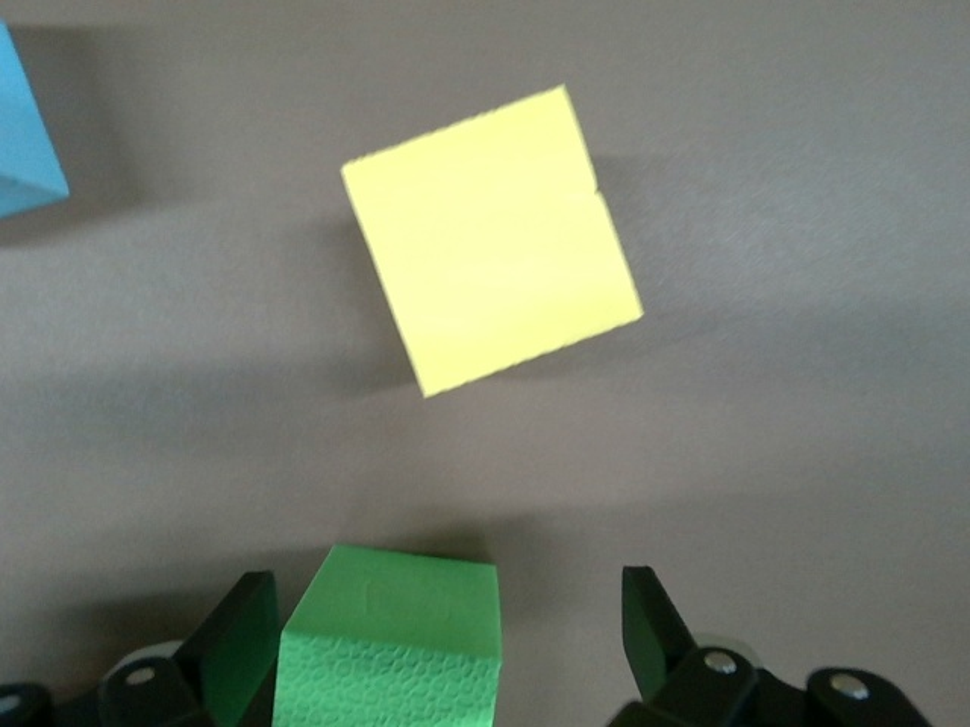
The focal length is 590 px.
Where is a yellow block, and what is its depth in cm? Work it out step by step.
Location: (487, 223)
Edges: (452, 126), (534, 356)
Apparent size = sqrt((534 - 452)^2 + (356 - 126)^2) = 244 px
Actual size: about 6.2 cm
Distance from the camera = focal length * actual size / apparent size = 590 * 6.2 / 244 = 15.0 cm
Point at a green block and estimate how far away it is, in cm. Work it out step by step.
Location: (391, 636)
Edges: (282, 636), (500, 636)
Apparent size = 500 - 282 = 218 px
Actual size: about 5.9 cm
Distance from the camera = focal length * actual size / apparent size = 590 * 5.9 / 218 = 16.0 cm
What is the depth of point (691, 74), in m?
0.206
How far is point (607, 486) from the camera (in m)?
0.215
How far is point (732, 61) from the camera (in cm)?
20.7
